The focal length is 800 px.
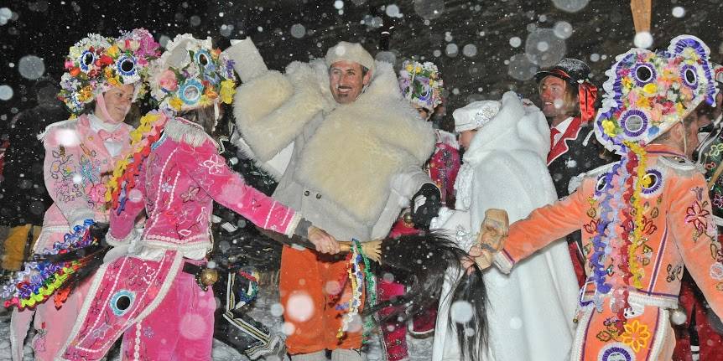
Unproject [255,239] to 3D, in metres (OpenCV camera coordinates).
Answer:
(-0.75, 0.42, 5.66)

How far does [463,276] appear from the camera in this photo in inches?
159

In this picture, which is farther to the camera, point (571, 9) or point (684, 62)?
point (571, 9)

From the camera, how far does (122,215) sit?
166 inches

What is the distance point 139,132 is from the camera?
163 inches

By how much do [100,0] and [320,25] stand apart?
10.9ft

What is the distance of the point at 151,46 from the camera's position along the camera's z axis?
513 centimetres

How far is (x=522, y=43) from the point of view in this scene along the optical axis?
38.3ft

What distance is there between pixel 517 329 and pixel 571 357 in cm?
130

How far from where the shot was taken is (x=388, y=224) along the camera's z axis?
17.3 feet

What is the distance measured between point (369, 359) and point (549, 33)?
6.40 metres

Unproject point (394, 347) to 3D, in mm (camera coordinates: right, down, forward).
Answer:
(234, 1178, 5652)

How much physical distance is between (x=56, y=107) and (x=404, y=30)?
674 cm

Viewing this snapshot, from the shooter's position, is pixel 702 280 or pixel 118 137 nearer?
pixel 702 280

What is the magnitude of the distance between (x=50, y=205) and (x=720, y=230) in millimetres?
4547

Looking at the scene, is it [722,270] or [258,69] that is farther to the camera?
[258,69]

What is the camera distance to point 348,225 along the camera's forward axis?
5.20 metres

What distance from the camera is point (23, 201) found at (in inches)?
318

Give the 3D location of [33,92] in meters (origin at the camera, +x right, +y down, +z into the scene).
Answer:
(-4.29, -1.15, 10.49)

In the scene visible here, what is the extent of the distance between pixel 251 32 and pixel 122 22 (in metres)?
2.09

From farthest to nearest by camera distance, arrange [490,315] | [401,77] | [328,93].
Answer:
[401,77], [328,93], [490,315]

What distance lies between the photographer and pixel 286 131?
5418 millimetres

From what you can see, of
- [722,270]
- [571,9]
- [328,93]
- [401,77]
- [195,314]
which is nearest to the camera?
[722,270]
